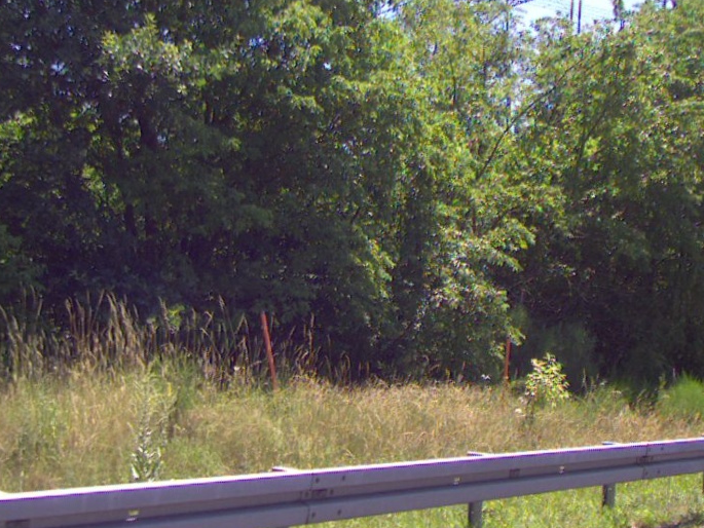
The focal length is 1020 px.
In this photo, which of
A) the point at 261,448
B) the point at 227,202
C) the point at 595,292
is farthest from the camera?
the point at 595,292

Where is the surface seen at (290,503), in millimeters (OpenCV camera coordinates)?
(-343, 1269, 5519)

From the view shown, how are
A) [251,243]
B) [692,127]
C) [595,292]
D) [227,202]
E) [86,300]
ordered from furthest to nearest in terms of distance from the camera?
[595,292] > [692,127] > [251,243] > [227,202] > [86,300]

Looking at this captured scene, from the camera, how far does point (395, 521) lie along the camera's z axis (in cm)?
746

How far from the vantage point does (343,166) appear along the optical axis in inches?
625

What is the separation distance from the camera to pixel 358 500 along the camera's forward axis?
5.95m

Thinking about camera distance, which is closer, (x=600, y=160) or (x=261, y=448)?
(x=261, y=448)

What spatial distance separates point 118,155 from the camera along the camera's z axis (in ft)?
49.9

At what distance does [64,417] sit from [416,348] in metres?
10.5

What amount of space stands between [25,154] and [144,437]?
546 cm

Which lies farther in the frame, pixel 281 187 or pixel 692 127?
pixel 692 127

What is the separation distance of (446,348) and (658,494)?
9.60m

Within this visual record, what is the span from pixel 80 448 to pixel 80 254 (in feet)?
19.0

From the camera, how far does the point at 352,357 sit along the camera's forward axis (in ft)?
65.9

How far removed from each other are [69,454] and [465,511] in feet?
11.2

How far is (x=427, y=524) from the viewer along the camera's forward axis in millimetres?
7281

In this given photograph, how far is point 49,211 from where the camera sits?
521 inches

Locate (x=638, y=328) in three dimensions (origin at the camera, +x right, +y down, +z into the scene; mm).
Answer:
(7323, 1672, 27638)

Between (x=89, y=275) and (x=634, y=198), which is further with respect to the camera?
(x=634, y=198)

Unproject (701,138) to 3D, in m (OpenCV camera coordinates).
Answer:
(7.85, -2.69, 24.92)

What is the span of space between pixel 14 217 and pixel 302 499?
10168 mm

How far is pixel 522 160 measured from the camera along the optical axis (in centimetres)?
2447

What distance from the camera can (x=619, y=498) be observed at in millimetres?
8961
